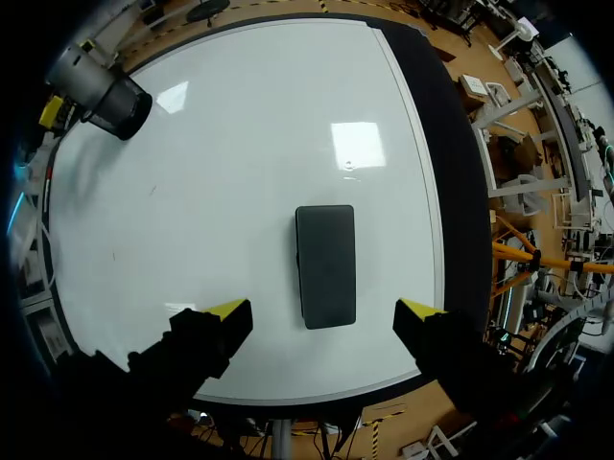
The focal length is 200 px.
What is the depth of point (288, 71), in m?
0.195
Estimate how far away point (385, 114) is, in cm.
20.8
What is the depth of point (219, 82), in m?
0.186
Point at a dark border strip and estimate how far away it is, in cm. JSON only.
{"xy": [436, 163], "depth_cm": 21.8}
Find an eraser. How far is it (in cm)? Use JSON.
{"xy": [325, 265], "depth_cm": 15.8}
